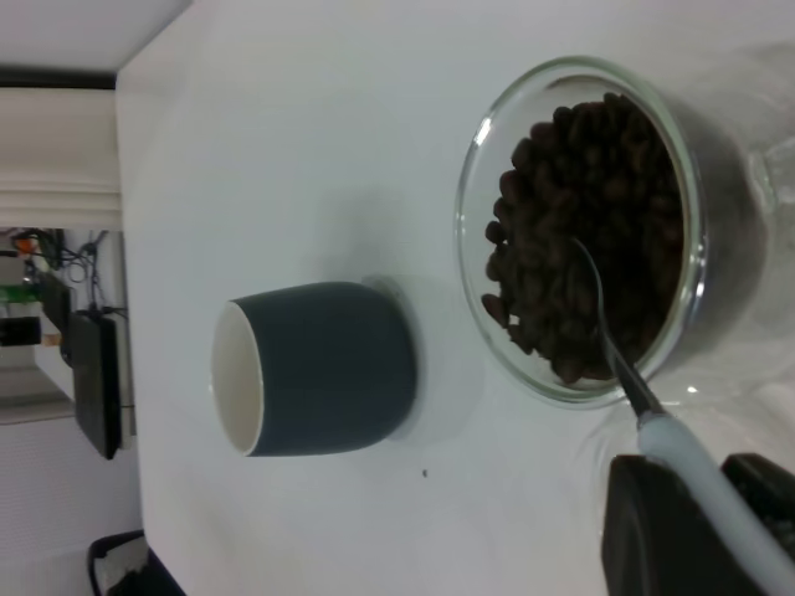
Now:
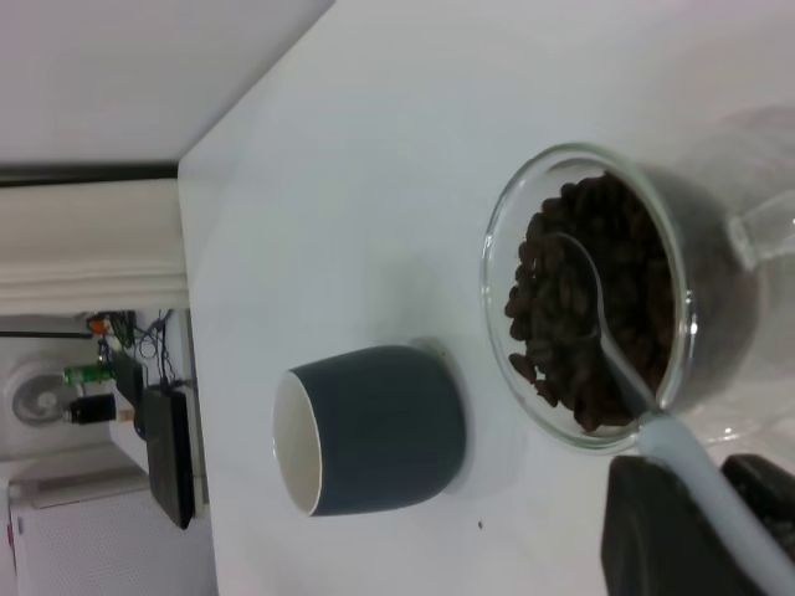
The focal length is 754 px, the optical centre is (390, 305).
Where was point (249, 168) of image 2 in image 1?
[194, 82]
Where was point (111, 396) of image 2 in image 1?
[36, 320]
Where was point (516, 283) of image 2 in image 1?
[494, 218]
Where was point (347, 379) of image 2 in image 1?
[294, 314]
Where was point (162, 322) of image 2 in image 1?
[93, 244]
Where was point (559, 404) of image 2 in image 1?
[534, 352]
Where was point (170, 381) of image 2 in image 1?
[100, 308]
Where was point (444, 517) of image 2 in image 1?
[386, 461]
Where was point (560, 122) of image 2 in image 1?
[546, 47]
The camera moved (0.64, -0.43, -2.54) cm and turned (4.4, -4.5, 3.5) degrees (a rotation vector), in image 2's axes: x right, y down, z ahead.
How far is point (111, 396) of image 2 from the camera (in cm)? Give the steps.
Match in image 1: (36, 320)
Lens distortion: small
Without the rotation = (36, 320) rotated by (-4.4, 4.5, -3.5) degrees = (107, 396)
Shift in x = 107 - 111 = -4 px, too small to triangulate
Depth ≈ 266.0 cm
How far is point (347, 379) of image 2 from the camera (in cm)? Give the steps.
Match in image 1: (294, 314)
Lens distortion: small
Without the rotation = (294, 314) rotated by (-4.4, 4.5, -3.5) degrees = (356, 376)
Shift in x = 356 - 347 = 9 px, too small to triangulate
Depth ≈ 40.2 cm
